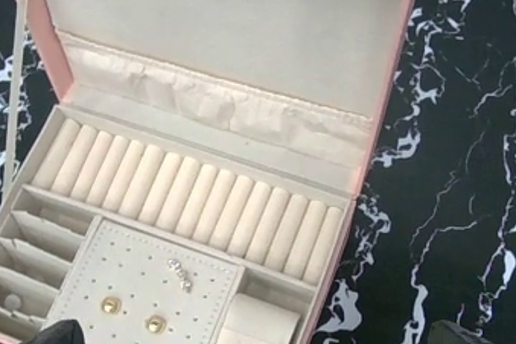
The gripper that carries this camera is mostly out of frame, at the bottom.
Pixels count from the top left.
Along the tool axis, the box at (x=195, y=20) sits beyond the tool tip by 24.5 cm.
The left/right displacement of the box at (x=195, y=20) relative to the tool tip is 3.5 cm to the left.
